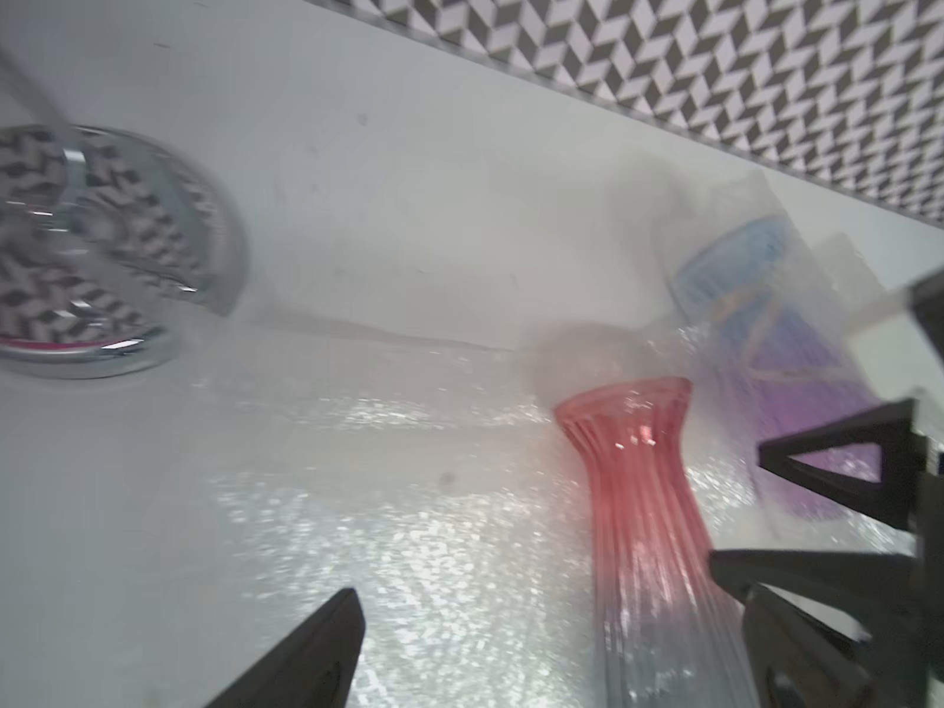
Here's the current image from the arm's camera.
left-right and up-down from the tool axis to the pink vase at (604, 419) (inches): right 2.6; down 3.1
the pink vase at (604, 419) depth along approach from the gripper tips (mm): 183
